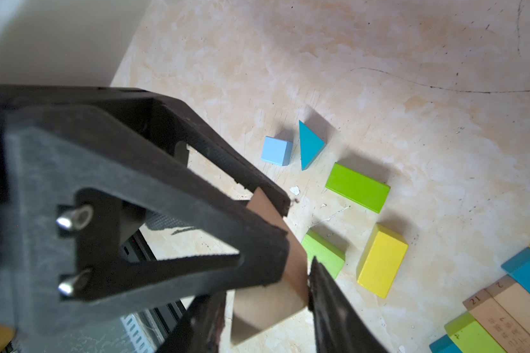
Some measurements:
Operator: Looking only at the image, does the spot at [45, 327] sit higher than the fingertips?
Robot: No.
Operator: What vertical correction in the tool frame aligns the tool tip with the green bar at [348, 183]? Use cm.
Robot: For the arm to point straight at the green bar at [348, 183], its up/down shift in the end effector's frame is 4 cm down.
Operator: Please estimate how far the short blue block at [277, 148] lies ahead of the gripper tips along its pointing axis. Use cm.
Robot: Looks like 18 cm.
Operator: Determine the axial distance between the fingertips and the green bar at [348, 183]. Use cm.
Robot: About 14 cm along the axis.
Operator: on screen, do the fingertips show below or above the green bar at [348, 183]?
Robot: The fingertips appear below the green bar at [348, 183] in the shot.
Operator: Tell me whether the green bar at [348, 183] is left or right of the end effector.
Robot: right
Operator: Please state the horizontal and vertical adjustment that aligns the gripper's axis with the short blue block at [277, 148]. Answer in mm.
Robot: Move the gripper 11 mm right and 25 mm down.
